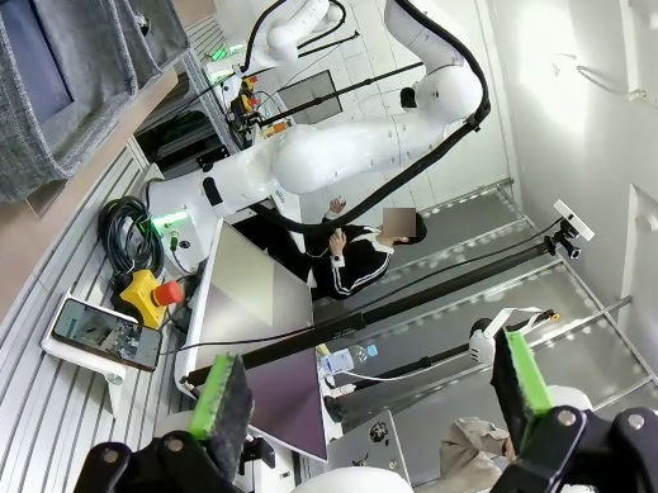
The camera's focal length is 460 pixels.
depth from camera for the spot at <188, 142>
Answer:
Its depth is about 7.8 feet.
is the spot at <544, 140> more distant from the lens than the spot at <47, 368>
Write 1 for yes and 0 for no.
Answer:
1
What's the range from the camera to the spot at <455, 167>?
Answer:
Estimated at 12.5 feet.
